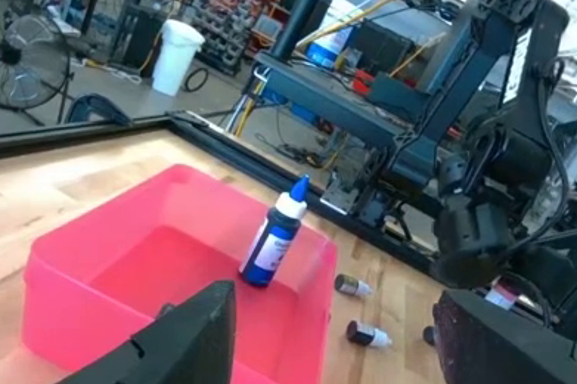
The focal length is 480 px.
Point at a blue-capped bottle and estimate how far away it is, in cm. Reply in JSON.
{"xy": [273, 238], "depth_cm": 43.2}
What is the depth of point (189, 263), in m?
0.430
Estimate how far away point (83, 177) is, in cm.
47.1
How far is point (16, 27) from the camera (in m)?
1.876
